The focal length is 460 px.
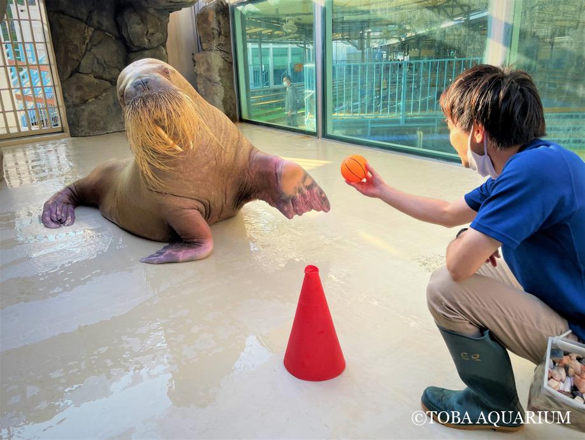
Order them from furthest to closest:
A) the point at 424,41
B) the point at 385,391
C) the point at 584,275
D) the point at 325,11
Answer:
1. the point at 325,11
2. the point at 424,41
3. the point at 385,391
4. the point at 584,275

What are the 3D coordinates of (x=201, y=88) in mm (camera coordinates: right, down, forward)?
(-1774, -2571, 8961)

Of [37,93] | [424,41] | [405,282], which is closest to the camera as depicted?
[405,282]

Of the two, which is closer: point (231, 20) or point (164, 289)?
point (164, 289)

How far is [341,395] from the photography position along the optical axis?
62.1 inches

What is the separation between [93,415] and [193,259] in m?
1.25

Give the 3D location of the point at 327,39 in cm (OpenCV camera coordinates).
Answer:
(49, -252, 640)

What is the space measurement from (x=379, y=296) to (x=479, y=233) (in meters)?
1.10

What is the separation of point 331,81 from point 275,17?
1932 mm

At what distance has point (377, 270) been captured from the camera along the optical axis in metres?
2.49

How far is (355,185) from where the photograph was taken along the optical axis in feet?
6.08

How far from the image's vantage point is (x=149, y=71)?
264 centimetres

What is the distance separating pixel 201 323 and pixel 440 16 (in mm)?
4372

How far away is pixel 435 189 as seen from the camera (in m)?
3.96

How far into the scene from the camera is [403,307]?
2117mm

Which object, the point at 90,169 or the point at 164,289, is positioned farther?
the point at 90,169

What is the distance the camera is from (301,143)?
6578 millimetres

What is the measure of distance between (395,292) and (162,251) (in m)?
1.42

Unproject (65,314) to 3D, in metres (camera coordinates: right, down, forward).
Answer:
(-1.08, 0.45, 2.18)

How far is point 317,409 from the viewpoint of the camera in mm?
1514

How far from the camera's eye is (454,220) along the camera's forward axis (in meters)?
1.71

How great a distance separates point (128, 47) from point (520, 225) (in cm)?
859

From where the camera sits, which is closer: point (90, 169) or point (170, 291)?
point (170, 291)
